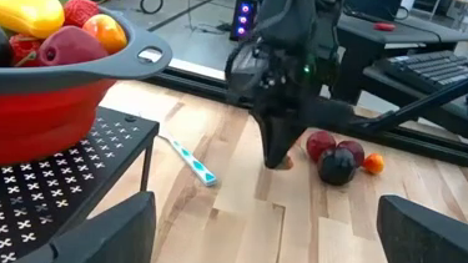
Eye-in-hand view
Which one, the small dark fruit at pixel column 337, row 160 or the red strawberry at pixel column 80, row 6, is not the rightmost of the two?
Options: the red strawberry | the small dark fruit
the red strawberry
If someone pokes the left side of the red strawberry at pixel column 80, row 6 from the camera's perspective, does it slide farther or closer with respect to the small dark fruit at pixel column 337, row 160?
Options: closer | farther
closer
